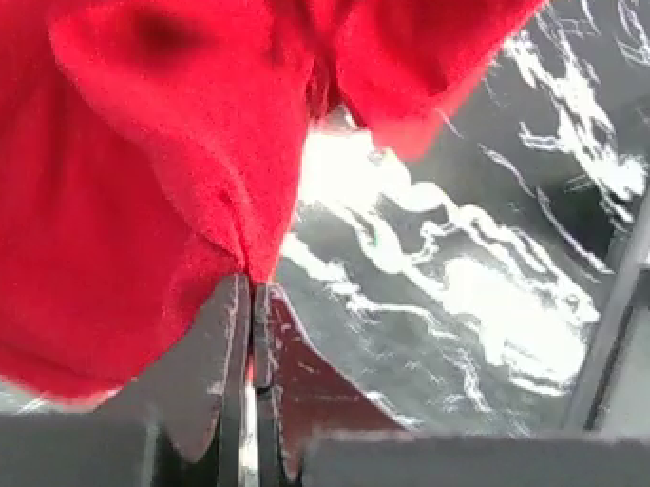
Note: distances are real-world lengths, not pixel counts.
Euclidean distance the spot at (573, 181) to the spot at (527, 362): 13.3cm
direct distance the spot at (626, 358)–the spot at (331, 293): 26.7cm
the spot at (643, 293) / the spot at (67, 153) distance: 44.5cm
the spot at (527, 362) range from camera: 50.5cm
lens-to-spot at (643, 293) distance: 57.5cm
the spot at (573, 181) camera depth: 53.6cm
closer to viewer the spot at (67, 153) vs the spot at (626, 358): the spot at (67, 153)
